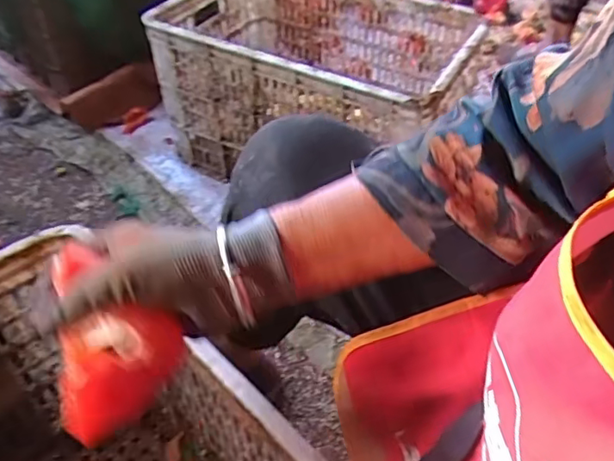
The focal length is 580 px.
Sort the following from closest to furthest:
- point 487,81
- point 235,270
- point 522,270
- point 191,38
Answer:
point 235,270 → point 522,270 → point 191,38 → point 487,81

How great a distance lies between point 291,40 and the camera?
4.193 feet

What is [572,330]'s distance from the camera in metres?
0.183

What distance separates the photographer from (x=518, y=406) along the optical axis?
23.0 centimetres

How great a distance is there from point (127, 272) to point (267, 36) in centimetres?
102.7

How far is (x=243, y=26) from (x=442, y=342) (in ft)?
3.286

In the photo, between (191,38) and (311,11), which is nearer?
(191,38)

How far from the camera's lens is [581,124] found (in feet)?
0.934

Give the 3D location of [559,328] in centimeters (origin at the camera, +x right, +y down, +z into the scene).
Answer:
(8.6, 3.3, 19.0)

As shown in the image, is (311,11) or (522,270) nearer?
(522,270)

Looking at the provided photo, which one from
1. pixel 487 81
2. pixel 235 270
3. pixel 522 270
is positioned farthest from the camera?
pixel 487 81

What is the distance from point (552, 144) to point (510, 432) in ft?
0.508

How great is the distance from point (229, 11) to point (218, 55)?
0.297 meters

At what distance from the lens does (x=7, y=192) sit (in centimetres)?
111.9

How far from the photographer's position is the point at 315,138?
1.478 ft

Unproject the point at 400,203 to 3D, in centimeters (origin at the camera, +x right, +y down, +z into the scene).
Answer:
(5.8, -1.7, 35.8)

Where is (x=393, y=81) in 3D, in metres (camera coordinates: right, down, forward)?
(0.179, -0.307, 1.189)

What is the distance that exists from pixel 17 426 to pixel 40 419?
2.5 centimetres

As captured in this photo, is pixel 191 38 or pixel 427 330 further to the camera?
pixel 191 38

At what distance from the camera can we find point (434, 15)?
3.487ft

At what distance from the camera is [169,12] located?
1036 mm

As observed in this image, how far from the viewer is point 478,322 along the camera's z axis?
15.66 inches

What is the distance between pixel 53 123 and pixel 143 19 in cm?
39.8
